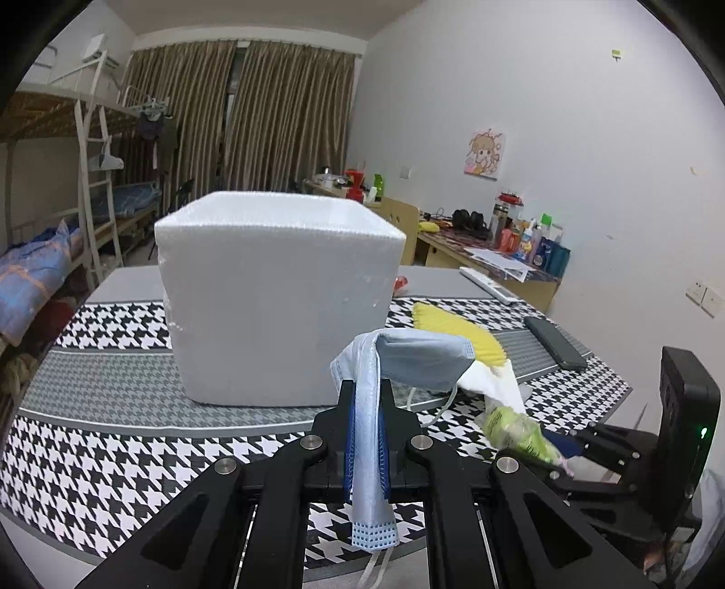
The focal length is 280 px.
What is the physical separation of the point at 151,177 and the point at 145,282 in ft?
11.59

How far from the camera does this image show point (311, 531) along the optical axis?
0.470 feet

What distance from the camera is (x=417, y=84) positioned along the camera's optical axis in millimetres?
1853

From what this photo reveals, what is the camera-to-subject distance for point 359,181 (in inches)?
15.09

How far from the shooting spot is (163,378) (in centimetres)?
22.5

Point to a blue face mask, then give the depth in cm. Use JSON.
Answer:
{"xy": [399, 358], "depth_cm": 13.4}

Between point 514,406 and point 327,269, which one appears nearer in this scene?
point 327,269

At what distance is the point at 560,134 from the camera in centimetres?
90.9

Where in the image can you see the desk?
(113, 375)

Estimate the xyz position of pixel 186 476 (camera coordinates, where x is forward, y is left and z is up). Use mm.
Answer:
(151, 133, -120)

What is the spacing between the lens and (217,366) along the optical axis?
197mm

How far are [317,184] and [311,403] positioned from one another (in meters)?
3.01

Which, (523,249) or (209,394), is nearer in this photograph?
(209,394)

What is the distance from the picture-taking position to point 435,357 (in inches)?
5.65

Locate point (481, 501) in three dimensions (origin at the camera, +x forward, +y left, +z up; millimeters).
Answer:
(64, -35, -55)

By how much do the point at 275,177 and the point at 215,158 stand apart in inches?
34.88

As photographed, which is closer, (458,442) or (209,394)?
(209,394)

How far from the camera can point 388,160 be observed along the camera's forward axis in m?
2.45

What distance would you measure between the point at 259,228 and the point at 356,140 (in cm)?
365.8
